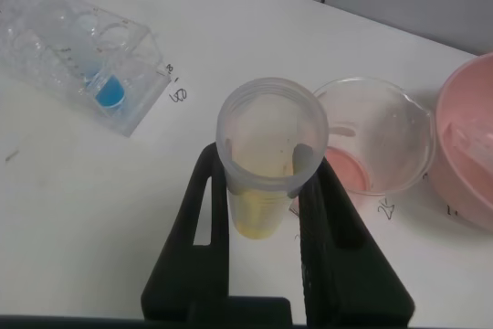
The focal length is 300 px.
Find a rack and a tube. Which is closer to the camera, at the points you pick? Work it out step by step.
Rack: at (47, 41), depth ≈ 21.6 cm
Tube: at (110, 91), depth ≈ 27.6 cm
Depths: 21.6 < 27.6
Answer: rack
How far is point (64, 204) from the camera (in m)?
0.28
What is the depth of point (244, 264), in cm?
25.2
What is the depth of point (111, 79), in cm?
27.0
